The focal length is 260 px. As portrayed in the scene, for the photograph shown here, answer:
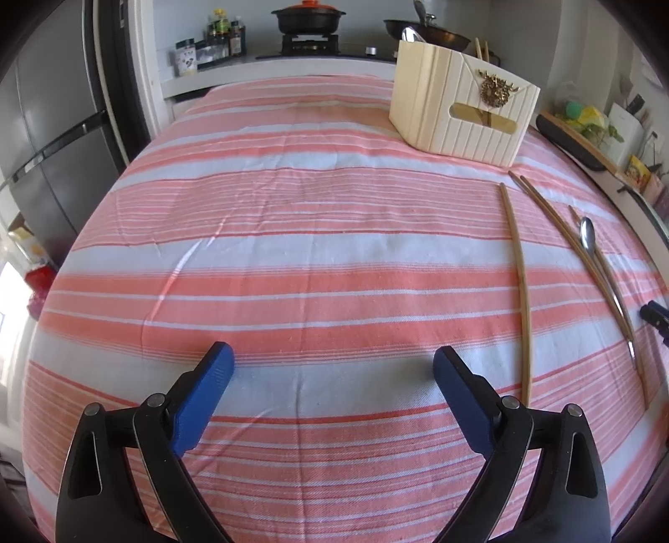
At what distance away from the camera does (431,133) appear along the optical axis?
9.09 inches

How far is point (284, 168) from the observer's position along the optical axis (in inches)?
8.08

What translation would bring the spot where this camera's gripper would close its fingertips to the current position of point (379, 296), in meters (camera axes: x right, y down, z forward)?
(0.025, -0.024, 0.004)

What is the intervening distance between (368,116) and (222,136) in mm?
192

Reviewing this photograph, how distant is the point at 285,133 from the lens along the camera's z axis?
0.251 metres

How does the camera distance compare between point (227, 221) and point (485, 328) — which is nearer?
point (485, 328)

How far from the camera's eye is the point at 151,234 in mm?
154

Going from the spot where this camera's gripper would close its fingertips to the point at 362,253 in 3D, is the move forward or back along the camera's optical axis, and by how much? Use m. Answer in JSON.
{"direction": "forward", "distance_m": 0.022}

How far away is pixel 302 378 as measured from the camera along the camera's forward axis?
0.106 meters

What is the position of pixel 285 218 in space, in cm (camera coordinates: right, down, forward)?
(-3.1, -3.9, 16.7)

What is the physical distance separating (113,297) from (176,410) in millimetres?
112

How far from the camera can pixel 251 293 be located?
0.131 meters

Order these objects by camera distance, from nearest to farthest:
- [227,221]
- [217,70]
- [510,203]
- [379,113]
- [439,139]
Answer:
[227,221] < [510,203] < [439,139] < [379,113] < [217,70]

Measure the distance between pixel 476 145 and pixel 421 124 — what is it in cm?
7.2

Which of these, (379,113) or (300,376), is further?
(379,113)

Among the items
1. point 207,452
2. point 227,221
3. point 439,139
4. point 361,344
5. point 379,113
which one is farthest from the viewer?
point 379,113

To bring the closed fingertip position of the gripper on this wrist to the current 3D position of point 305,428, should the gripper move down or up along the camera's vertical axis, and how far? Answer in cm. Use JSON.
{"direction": "down", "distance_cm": 2.8}

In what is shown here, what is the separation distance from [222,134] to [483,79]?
0.974 ft

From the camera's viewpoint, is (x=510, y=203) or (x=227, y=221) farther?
(x=510, y=203)

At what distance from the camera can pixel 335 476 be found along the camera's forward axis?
0.080 metres

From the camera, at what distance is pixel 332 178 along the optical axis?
0.198 meters

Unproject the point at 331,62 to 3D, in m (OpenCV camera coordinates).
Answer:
(-0.001, -0.515, 0.465)

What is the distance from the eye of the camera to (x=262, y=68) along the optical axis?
456 mm

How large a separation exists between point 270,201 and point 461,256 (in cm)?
13.8

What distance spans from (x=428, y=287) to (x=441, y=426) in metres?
0.076

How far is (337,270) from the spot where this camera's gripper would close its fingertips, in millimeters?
40

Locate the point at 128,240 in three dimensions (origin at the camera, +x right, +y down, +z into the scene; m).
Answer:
(-0.155, -0.027, 0.150)
